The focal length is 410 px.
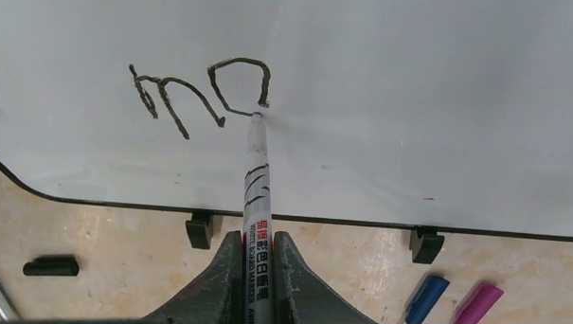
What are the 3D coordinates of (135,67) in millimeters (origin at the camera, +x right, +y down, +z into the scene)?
(-63, -39, 170)

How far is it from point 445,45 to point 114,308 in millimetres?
298

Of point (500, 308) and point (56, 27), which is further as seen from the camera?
point (500, 308)

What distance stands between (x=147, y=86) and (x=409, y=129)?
0.119m

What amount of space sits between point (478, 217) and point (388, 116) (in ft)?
0.373

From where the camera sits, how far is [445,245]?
29.0 centimetres

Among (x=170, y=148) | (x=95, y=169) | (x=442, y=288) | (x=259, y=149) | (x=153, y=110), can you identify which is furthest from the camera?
(x=442, y=288)

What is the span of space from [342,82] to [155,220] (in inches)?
7.65

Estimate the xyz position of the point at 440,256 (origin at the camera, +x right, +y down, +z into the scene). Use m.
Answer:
(0.110, 0.067, 0.291)

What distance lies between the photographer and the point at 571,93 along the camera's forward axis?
0.534 ft

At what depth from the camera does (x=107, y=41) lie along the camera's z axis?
0.160 metres

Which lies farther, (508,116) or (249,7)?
(508,116)

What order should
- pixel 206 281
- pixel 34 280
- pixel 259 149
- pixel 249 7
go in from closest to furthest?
pixel 206 281, pixel 249 7, pixel 259 149, pixel 34 280

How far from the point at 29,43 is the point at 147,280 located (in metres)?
0.201

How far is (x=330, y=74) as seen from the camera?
165 millimetres

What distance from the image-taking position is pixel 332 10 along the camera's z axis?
0.141 meters

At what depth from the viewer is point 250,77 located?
0.556ft

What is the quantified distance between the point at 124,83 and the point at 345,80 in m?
0.095

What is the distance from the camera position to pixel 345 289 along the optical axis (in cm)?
29.9

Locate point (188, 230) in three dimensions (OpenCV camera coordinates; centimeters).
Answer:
(-6.5, 4.6, 26.9)

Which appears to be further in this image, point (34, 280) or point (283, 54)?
point (34, 280)

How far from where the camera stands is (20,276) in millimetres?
315

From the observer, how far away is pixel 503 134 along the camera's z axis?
0.186m
